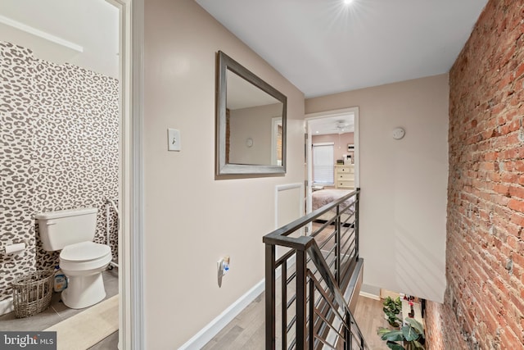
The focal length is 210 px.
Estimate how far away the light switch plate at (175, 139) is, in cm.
128.7
